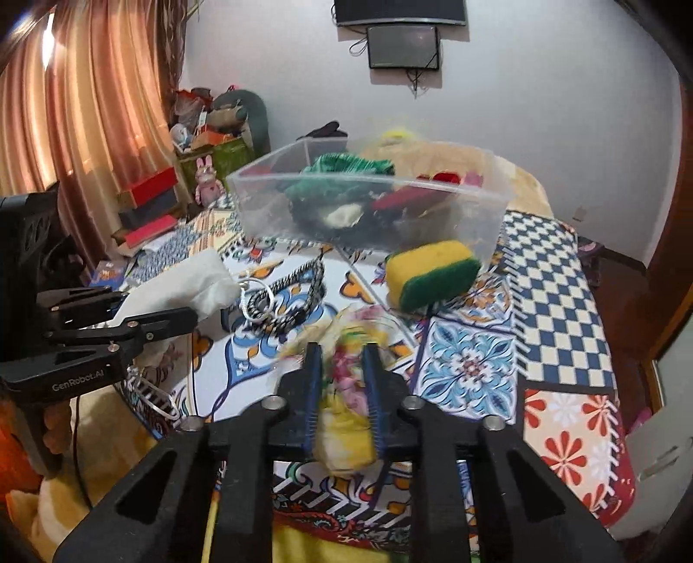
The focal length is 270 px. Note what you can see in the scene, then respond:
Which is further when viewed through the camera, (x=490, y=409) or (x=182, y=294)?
(x=182, y=294)

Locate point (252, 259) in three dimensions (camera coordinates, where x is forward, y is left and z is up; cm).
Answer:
(25.7, 8.6, 2.8)

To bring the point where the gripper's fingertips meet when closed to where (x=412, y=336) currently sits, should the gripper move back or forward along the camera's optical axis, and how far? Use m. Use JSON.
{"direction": "forward", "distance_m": 0.037}

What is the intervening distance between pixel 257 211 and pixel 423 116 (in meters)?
1.470

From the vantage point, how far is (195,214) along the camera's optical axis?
742 millimetres

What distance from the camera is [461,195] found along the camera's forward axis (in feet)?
0.545

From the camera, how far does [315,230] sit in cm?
24.6

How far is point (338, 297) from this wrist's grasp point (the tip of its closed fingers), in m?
0.079

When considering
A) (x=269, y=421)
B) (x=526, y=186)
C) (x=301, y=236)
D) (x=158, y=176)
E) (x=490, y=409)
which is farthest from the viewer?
(x=158, y=176)

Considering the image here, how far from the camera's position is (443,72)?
40.79 inches

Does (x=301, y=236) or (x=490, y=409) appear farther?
(x=301, y=236)

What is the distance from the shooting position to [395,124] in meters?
1.352

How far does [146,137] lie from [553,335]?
210.0 cm

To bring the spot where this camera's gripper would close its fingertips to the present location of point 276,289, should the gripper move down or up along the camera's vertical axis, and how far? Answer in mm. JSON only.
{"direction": "up", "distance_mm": 35}

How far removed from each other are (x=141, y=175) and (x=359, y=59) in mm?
1559

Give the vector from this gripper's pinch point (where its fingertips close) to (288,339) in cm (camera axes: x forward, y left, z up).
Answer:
(4.8, 3.5, 0.1)

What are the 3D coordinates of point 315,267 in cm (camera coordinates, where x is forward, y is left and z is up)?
(23.2, 2.1, 1.7)

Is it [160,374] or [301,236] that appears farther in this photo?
[301,236]

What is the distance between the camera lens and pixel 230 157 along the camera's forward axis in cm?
144.2

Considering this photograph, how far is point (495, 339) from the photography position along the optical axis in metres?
0.158

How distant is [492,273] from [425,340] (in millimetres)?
98

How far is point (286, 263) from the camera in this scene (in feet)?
0.797

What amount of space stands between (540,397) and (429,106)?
159.0cm

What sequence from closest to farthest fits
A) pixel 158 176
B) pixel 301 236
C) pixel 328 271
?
pixel 328 271 < pixel 301 236 < pixel 158 176

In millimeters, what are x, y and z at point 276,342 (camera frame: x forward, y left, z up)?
(176, 42, -37)

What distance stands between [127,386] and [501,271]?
333 millimetres

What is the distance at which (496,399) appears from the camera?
12.7 cm
